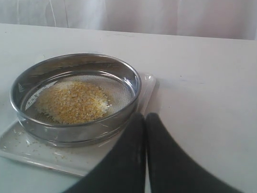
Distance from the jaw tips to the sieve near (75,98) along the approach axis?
244 mm.
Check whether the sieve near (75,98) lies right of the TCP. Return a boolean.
False
